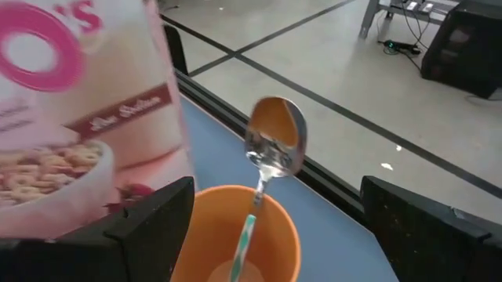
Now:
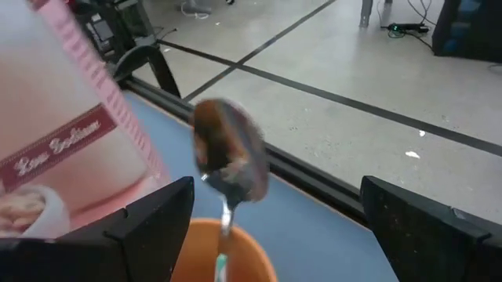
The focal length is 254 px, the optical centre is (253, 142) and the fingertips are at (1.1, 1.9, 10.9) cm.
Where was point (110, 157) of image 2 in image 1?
[158, 127]
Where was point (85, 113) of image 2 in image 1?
[151, 89]
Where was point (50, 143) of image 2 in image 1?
[119, 109]
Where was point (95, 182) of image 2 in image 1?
[141, 146]
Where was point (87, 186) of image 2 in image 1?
[135, 148]
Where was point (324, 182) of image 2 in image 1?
[326, 178]
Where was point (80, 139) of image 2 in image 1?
[143, 108]
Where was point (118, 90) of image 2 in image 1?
[174, 72]
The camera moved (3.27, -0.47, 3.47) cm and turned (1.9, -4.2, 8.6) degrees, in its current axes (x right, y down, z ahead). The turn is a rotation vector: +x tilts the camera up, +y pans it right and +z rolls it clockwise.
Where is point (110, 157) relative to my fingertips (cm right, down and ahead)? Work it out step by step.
Match in image 1: (158, 127)
Lens distortion: small
Without the rotation = (158, 127) rotated by (-1.9, 4.2, -8.6) degrees = (178, 148)
Parallax in x = 178 - 110 = 68 px
Pixels from centre = 178 - 253 = -75 px
Depth = (focal length × move right - pixels from centre × move ahead) / parallax = (254 × 3.27 - (-75) × 3.47) / 68 = (830.58 - (-260.25)) / 68 = 1090.83 / 68 = 16.0 cm
Right of the camera = (x - centre x) × depth / focal length = (110 - 253) × 16.0 / 254 = -9.0 cm
Down from the camera = (y - centre y) × depth / focal length = (157 - 142) × 16.0 / 254 = 0.9 cm
From the fingertips = (right, down, depth) - fingertips = (-9.0, 0.9, 16.0) - (1.1, 1.9, 10.9) = (-10.1, -1.0, 5.1) cm
Is that point where the fingertips would close? no
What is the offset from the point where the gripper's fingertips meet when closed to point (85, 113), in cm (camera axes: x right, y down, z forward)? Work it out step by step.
Match in image 1: (151, 89)
Lens distortion: small
Without the rotation = (151, 89) rotated by (-1.9, 4.2, -8.6) degrees = (167, 113)
Parallax in x = 167 - 85 = 82 px
Pixels from centre = 167 - 253 = -86 px
Depth = (focal length × move right - pixels from centre × move ahead) / parallax = (254 × 3.27 - (-86) × 3.47) / 82 = (830.58 - (-298.42)) / 82 = 1129 / 82 = 13.8 cm
Right of the camera = (x - centre x) × depth / focal length = (85 - 253) × 13.8 / 254 = -9.1 cm
Down from the camera = (y - centre y) × depth / focal length = (113 - 142) × 13.8 / 254 = -1.6 cm
From the fingertips = (right, down, depth) - fingertips = (-9.1, -1.6, 13.8) - (1.1, 1.9, 10.9) = (-10.2, -3.5, 2.9) cm
Is that point where the fingertips would close? no
